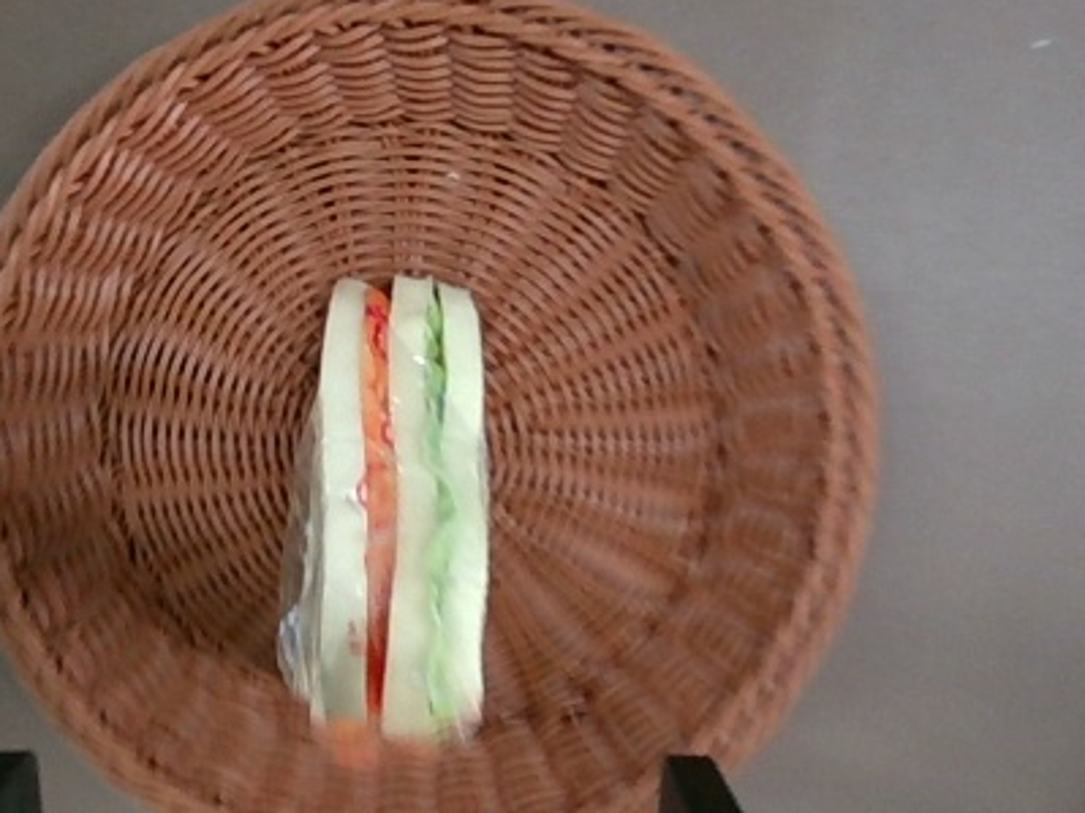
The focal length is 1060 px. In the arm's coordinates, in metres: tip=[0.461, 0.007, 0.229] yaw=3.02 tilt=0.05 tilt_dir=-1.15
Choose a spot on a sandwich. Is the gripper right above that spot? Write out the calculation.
Sandwich: at (398, 507)
Where the gripper would land: (402, 560)
Offset right in the picture ≈ -0.002 m
Offset up in the picture ≈ 0.014 m
Picture right, in the arm's axes = (cos(yaw), sin(yaw)) = (cos(3.02), sin(3.02)) = (-0.993, 0.121)
Picture up, in the arm's axes = (-sin(yaw), cos(yaw)) = (-0.121, -0.993)
Move = offset right × picture right + offset up × picture up = -0.002 × (-0.993, 0.121) + 0.014 × (-0.121, -0.993) = (0.000, -0.014) m
Target = tip + move = (0.461, 0.007) + (0.000, -0.014) = (0.461, -0.007) m
Length of the move = √(0.000² + (-0.014)²) = 0.014 m
Lined up (within 0.02 m)? 0.014 < 0.02, so yes
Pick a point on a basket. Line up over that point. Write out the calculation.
Basket: at (104, 311)
Where the gripper would land: (402, 560)
Offset right in the picture ≈ -0.106 m
Offset up in the picture ≈ 0.071 m
Picture right, in the arm's axes = (cos(yaw), sin(yaw)) = (cos(3.02), sin(3.02)) = (-0.993, 0.121)
Picture up, in the arm's axes = (-sin(yaw), cos(yaw)) = (-0.121, -0.993)
Move = offset right × picture right + offset up × picture up = -0.106 × (-0.993, 0.121) + 0.071 × (-0.121, -0.993) = (0.097, -0.083) m
Target = tip + move = (0.461, 0.007) + (0.097, -0.083) = (0.558, -0.076) m
Length of the move = √(0.097² + (-0.083)²) = 0.128 m
Lined up before the move (within 0.02 m)? 0.128 ≥ 0.02, so no
